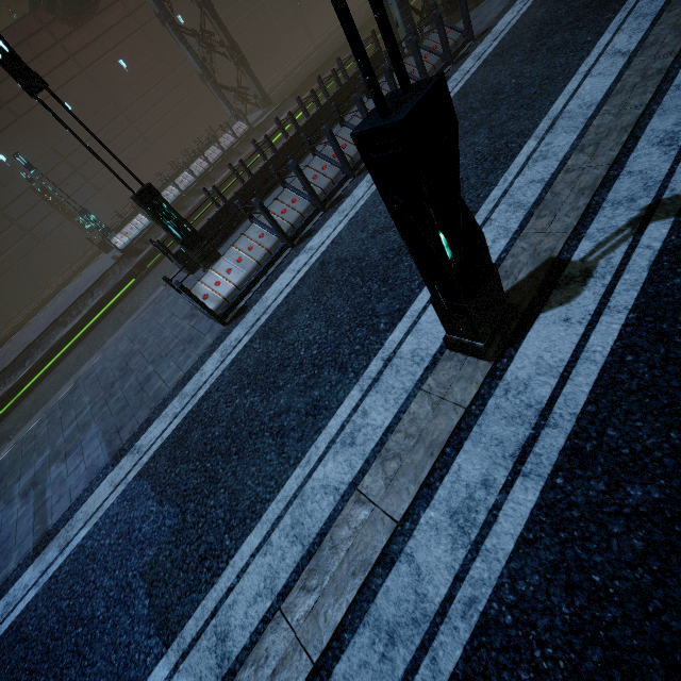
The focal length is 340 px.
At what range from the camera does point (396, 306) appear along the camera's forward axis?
4.80 metres

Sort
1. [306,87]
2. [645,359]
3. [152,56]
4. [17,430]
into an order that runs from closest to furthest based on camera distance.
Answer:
[645,359]
[17,430]
[306,87]
[152,56]

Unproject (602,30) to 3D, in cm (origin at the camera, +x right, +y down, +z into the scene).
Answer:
(497, -587, 645)

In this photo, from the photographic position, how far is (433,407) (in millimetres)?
3562

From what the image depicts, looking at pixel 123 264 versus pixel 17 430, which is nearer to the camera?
pixel 17 430

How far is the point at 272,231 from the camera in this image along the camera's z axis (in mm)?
7668

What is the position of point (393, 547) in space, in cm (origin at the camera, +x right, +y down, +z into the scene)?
(46, 182, 300)

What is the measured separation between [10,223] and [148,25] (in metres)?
19.4

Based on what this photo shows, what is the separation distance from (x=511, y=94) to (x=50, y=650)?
455 inches

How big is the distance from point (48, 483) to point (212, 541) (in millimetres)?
5386

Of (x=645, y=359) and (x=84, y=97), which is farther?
(x=84, y=97)

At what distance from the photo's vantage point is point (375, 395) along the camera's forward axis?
4.06 m

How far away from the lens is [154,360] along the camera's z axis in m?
7.92

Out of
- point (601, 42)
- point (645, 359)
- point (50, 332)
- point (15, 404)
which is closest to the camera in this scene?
point (645, 359)

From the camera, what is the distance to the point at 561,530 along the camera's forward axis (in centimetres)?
248

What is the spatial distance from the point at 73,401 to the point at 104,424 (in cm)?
262

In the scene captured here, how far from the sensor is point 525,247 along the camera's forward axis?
4.21m

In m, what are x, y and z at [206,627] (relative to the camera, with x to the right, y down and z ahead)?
(-1.34, 2.87, 3.41)

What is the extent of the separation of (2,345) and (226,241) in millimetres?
19947

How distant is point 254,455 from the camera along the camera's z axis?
176 inches

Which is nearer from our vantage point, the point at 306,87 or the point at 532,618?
the point at 532,618

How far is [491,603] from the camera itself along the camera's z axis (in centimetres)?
243

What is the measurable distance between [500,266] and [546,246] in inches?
21.1
